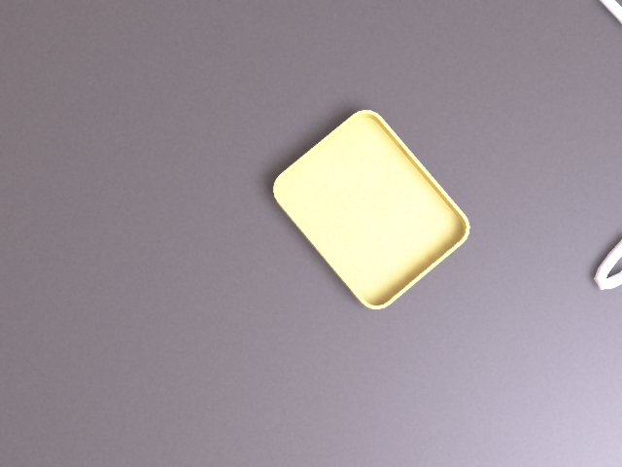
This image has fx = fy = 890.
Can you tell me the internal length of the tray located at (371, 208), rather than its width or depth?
roughly 95 mm
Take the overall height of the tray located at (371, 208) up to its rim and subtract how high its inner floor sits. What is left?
roughly 11 mm
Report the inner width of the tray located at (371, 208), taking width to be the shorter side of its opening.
roughly 75 mm
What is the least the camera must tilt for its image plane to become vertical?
roughly 84°
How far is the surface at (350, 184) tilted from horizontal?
roughly 0°
